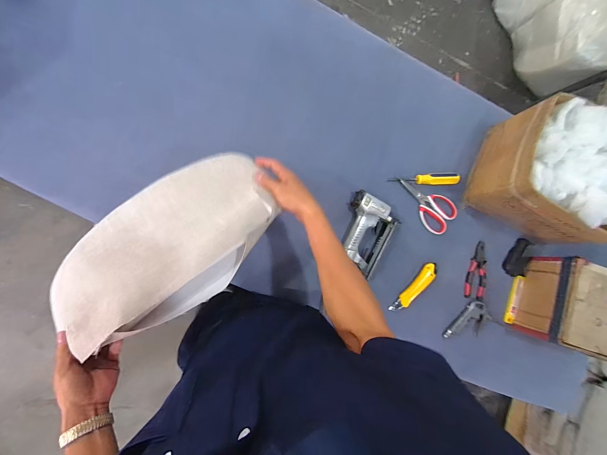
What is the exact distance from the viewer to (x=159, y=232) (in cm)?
46.9

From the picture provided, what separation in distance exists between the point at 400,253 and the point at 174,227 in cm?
54.0

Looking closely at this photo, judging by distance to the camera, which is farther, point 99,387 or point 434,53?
point 434,53

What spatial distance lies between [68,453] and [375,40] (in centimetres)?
106.8

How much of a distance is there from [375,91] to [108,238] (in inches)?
29.68

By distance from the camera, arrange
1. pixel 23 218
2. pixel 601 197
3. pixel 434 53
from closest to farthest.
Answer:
pixel 601 197 → pixel 23 218 → pixel 434 53

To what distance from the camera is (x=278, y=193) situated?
481 millimetres

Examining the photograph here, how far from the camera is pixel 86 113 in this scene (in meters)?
0.670

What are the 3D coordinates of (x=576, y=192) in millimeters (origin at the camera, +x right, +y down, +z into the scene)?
(565, -73, 562)

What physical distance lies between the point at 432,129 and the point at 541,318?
1.808 ft

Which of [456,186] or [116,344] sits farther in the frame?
[456,186]

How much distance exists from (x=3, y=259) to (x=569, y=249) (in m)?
2.354

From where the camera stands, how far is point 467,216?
726mm

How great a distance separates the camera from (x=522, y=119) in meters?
0.664

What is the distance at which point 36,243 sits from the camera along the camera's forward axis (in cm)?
123.7

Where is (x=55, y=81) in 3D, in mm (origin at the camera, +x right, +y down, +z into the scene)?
(-581, -342, 636)

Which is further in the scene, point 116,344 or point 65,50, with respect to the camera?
point 65,50

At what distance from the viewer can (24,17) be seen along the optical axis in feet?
1.970

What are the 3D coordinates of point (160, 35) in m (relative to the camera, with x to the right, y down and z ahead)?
(-0.385, -0.518, 0.731)

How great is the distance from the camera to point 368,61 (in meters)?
0.782

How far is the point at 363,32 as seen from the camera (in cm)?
77.0

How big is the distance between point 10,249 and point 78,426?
4.355ft

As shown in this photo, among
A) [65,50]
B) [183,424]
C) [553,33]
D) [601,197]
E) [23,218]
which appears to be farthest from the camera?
[553,33]
